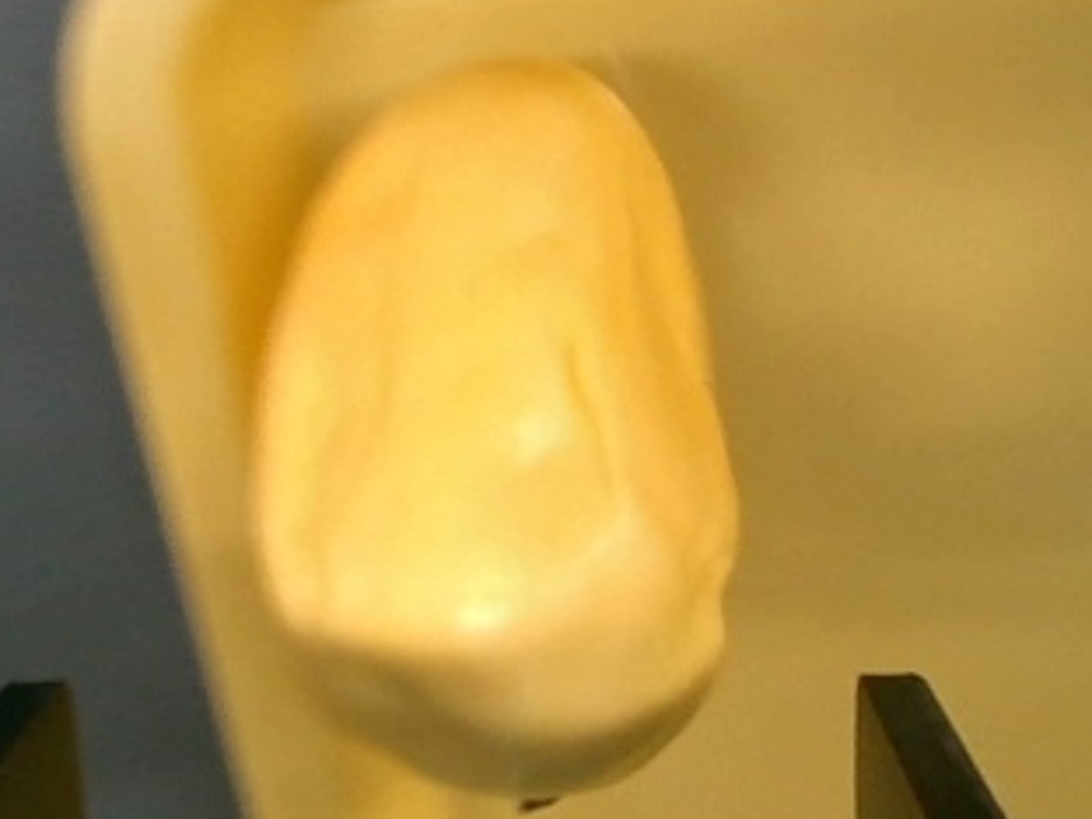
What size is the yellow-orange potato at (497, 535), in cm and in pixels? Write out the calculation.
Actual size ≈ 9.4 cm
Opposite edges: (417, 97), (546, 803)
Size in pixels = sqrt((546 - 417)^2 + (803 - 97)^2) = 718 px
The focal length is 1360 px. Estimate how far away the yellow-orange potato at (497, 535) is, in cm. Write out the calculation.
Depth = focal length * actual size / size in pixels = 1360 * 9.4 / 718 = 17.8 cm
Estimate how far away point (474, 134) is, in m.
0.177
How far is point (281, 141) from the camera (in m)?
0.200
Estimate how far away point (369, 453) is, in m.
0.168
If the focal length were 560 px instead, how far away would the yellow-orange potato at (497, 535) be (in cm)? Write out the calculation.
Depth = focal length * actual size / size in pixels = 560 * 9.4 / 718 = 7.3 cm
